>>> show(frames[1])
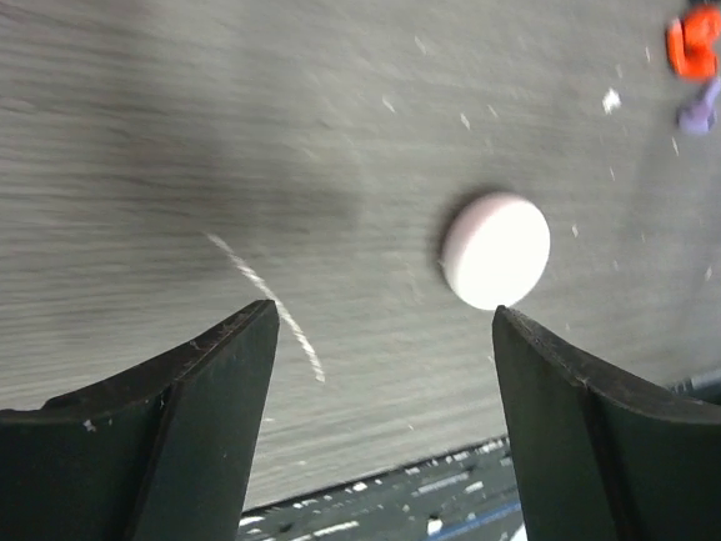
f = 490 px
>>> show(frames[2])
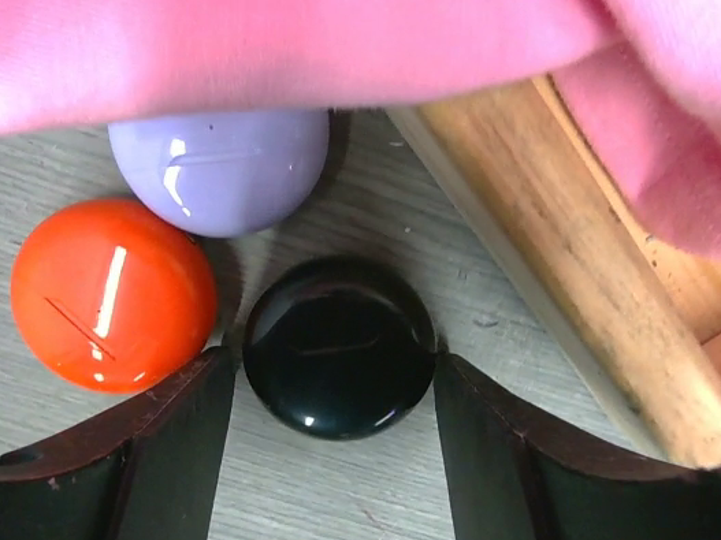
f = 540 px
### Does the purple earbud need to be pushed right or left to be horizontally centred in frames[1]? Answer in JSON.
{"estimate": "left"}

